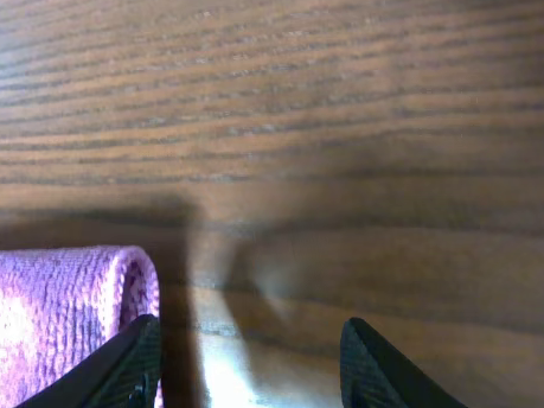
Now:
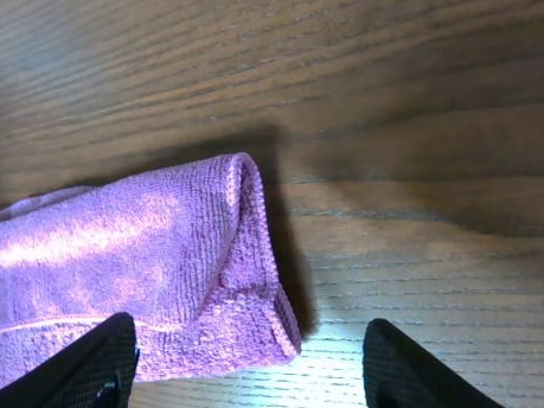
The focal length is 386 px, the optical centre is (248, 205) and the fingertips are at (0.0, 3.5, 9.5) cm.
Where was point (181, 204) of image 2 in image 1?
[29, 318]
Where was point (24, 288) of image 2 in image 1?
out of view
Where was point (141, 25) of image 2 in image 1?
[37, 44]
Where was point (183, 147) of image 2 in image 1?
[66, 213]
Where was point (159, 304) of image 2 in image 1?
out of view
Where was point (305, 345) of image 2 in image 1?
out of view
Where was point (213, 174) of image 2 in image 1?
[82, 280]
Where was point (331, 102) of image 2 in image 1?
[263, 187]
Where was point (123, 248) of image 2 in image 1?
out of view
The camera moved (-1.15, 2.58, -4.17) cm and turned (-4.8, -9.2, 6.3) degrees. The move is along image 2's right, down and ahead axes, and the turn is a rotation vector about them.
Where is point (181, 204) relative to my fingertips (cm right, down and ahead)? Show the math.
In image 1: (29, 318)
Lens distortion: small
Without the rotation = (29, 318) rotated by (4.8, 9.2, -6.3) degrees = (119, 295)
Shift in y = 295 - 204 = 91 px
Pixels from centre = 295 - 205 = 90 px
Depth = (focal length * move down - pixels from centre * move ahead) / shift = (386 * 2.58 - 90 * (-4.17)) / 91 = (995.88 - (-375.3)) / 91 = 1371.18 / 91 = 15.1 cm
Right of the camera = (x - centre x) * depth / focal length = (181 - 248) * 15.1 / 386 = -2.6 cm
Down from the camera = (y - centre y) * depth / focal length = (204 - 205) * 15.1 / 386 = 0.0 cm
Offset = (right, down, depth) - fingertips = (-2.6, 0.0, 15.1) - (0.0, 3.5, 9.5) = (-2.6, -3.5, 5.6) cm
Would closing now pinch that exact spot? no
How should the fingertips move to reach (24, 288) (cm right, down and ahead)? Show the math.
In image 1: out of view, so can't triangulate
Estimated depth: about 21.4 cm
Right of the camera: about -12.6 cm
Down from the camera: about 4.6 cm
Offset = (right, down, depth) - fingertips = (-12.6, 4.6, 21.4) - (0.0, 3.5, 9.5) = (-12.6, 1.1, 11.9) cm
Would closing now pinch that exact spot? no
